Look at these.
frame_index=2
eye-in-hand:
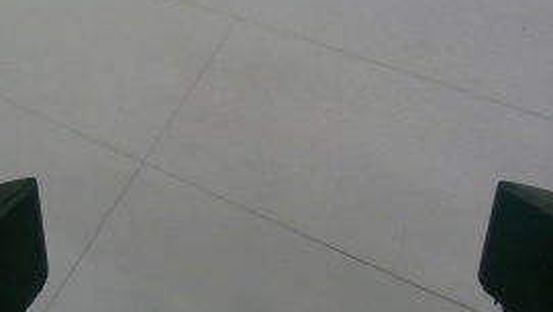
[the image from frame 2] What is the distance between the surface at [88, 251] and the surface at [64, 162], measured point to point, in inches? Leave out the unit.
1.8
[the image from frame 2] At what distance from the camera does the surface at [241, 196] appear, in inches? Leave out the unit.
7.3
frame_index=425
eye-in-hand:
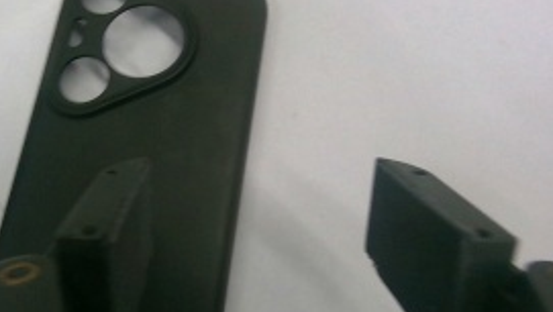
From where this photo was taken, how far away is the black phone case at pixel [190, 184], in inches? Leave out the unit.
5.8
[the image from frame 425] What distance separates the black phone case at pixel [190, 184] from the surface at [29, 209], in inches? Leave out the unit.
2.1
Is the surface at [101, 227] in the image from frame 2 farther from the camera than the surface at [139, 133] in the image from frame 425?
yes
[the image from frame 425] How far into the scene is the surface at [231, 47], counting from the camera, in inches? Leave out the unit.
6.5
